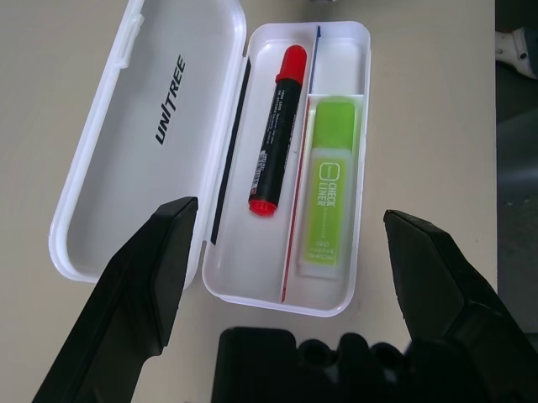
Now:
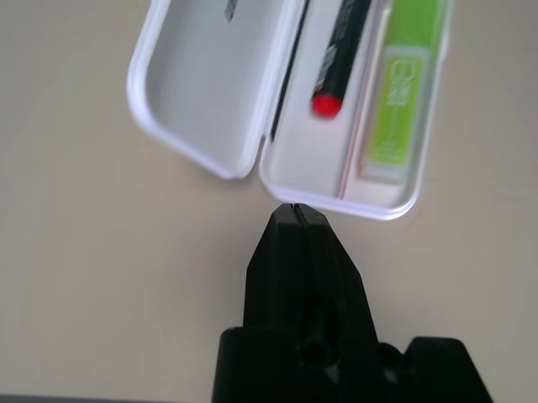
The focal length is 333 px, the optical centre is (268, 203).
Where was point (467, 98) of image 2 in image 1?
[390, 192]
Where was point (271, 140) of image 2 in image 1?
[213, 243]
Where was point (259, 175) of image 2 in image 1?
[203, 282]
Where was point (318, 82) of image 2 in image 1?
[253, 185]
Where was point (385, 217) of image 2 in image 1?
[326, 315]
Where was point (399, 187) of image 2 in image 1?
[337, 283]
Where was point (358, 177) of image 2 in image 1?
[297, 275]
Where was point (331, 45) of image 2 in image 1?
[263, 150]
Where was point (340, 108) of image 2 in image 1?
[276, 207]
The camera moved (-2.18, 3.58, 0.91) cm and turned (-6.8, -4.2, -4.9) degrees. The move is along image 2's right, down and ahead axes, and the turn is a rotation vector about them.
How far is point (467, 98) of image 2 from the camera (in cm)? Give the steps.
Match in image 1: (390, 192)
Lens distortion: small
Without the rotation = (390, 192) rotated by (6.8, 4.2, 4.9) degrees = (422, 163)
Disparity in y = 163 − 98 = 65 px
Pixels from centre = 163 − 203 = -40 px
Depth = (focal length × move down − pixels from centre × move ahead) ÷ disparity = (333 × 3.58 − (-40) × 0.91) ÷ 65 = (1192.14 − (-36.4)) ÷ 65 = 1228.54 ÷ 65 = 18.9 cm
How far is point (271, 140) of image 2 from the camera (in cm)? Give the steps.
Match in image 1: (213, 243)
Lens distortion: small
Without the rotation = (213, 243) rotated by (6.8, 4.2, 4.9) degrees = (237, 199)
Disparity in y = 199 − 140 = 59 px
Pixels from centre = 199 − 203 = -4 px
Depth = (focal length × move down − pixels from centre × move ahead) ÷ disparity = (333 × 3.58 − (-4) × 0.91) ÷ 59 = (1192.14 − (-3.64)) ÷ 59 = 1195.78 ÷ 59 = 20.3 cm
